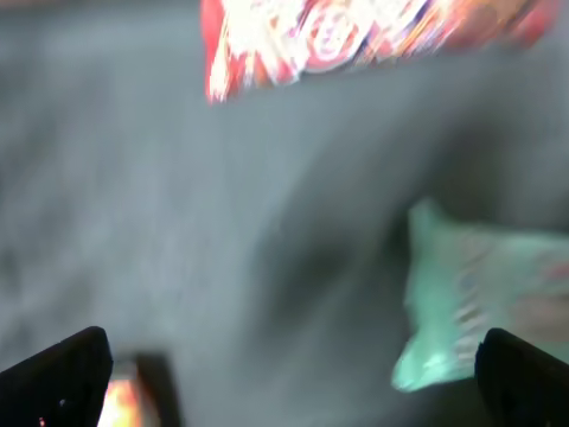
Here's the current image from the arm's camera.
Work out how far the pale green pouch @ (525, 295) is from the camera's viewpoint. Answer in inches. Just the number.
6.7
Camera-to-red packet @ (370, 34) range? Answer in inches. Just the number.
7.0
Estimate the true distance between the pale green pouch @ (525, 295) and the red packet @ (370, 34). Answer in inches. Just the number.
5.4
